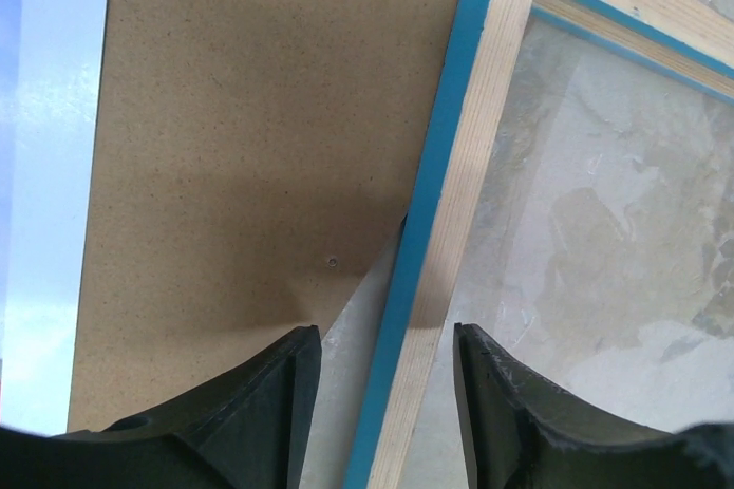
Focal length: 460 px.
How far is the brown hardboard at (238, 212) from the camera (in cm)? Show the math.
Physical span ≈ 9.3 cm
Opposite edges: (91, 198), (398, 228)
Apparent span = √((398 - 91)² + (228 - 198)²) = 308 px
Depth = focal length · physical span / apparent span = 460 · 9.3 / 308 = 13.9 cm
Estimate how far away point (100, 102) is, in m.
0.120
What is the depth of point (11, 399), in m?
0.134
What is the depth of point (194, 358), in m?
0.151
